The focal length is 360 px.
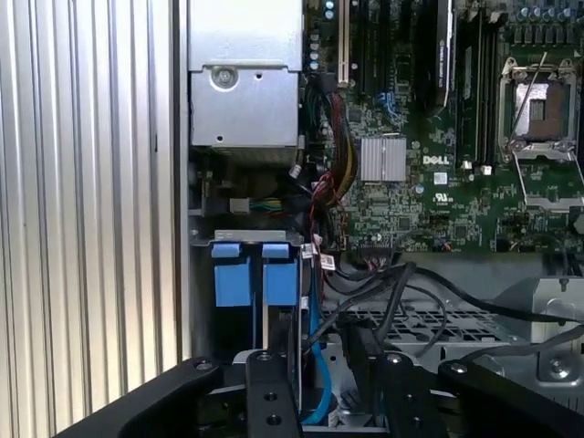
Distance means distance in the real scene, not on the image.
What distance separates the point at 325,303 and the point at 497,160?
225 millimetres

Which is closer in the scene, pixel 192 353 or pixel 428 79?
pixel 192 353

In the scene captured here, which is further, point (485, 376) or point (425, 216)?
point (425, 216)

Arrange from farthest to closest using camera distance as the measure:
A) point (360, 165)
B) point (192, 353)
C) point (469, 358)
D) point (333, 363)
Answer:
1. point (360, 165)
2. point (333, 363)
3. point (469, 358)
4. point (192, 353)

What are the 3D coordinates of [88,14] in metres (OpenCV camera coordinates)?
(-0.207, -0.214, 0.364)

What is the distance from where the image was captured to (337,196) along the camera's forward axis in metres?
0.30

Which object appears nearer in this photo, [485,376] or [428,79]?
[485,376]

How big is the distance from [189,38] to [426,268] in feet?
1.00

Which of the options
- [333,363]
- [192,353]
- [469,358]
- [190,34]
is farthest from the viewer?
[333,363]

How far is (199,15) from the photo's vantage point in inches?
8.06

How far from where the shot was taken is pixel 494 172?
0.34 meters

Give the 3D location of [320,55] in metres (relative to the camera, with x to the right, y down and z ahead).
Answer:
(0.028, -0.163, 0.347)

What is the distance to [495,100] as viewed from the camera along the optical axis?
0.35 m

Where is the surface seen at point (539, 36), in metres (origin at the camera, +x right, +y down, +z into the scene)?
(0.243, -0.183, 0.350)

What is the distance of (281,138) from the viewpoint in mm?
213

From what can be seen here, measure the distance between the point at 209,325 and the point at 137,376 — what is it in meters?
0.17

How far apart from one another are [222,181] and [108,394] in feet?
0.95

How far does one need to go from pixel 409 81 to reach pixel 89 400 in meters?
0.47

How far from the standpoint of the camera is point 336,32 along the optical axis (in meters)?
0.34

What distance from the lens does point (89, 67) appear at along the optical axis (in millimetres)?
366

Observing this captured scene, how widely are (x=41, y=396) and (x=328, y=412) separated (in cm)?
32.8

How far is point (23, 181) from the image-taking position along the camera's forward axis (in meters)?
0.37

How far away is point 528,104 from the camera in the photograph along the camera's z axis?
0.35m
